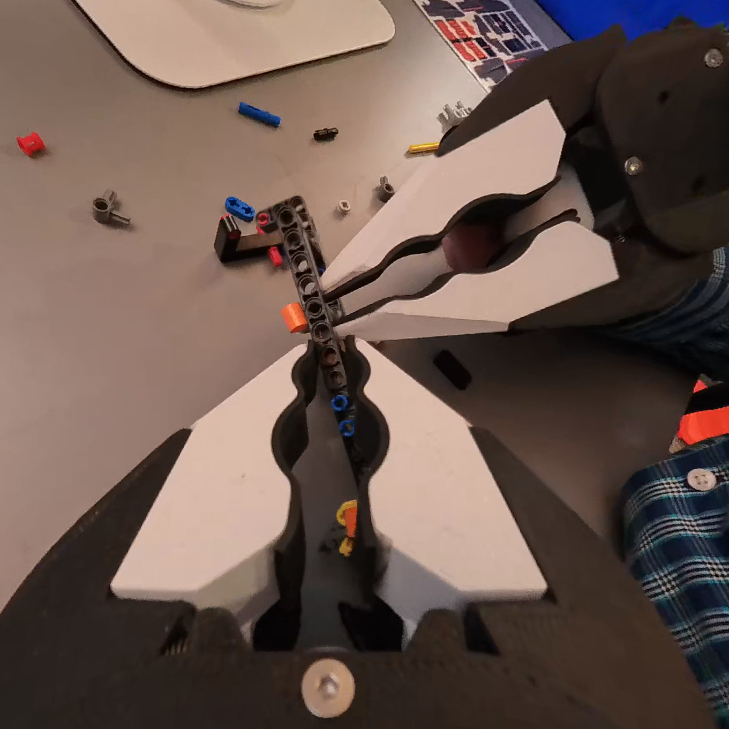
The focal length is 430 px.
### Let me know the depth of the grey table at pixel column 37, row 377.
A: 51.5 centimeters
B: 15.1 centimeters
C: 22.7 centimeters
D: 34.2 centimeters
B: 15.1 centimeters

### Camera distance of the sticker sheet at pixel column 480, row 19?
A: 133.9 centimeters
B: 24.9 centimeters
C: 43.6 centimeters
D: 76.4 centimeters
C: 43.6 centimeters

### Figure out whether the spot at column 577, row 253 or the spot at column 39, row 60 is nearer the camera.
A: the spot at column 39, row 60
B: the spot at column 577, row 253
B: the spot at column 577, row 253

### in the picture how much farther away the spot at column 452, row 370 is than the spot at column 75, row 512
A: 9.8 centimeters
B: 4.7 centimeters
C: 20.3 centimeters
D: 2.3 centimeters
A: 9.8 centimeters

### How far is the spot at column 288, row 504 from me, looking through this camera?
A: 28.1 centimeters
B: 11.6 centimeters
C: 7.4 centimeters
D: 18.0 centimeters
C: 7.4 centimeters

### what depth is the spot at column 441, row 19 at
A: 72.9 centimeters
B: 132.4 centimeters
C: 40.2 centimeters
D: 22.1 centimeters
C: 40.2 centimeters

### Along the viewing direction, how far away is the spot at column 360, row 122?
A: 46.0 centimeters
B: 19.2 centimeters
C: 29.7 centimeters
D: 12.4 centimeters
C: 29.7 centimeters

